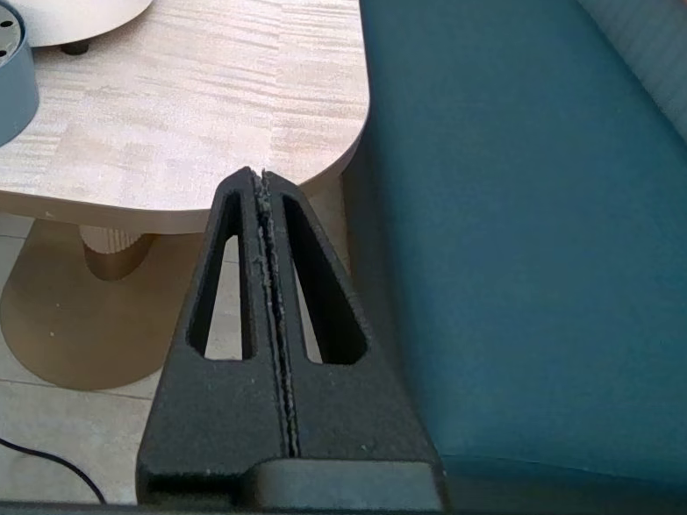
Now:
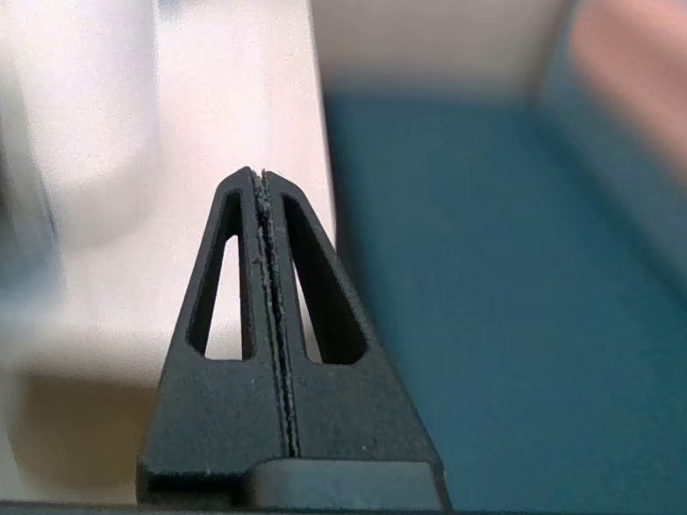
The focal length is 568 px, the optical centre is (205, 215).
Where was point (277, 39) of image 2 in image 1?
out of view
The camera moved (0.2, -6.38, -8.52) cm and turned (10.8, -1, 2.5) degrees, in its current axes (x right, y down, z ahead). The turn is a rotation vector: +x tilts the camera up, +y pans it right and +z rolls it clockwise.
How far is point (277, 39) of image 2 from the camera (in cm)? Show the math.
Match in image 1: out of view, so can't triangulate
Depth by eye ≈ 89.9 cm
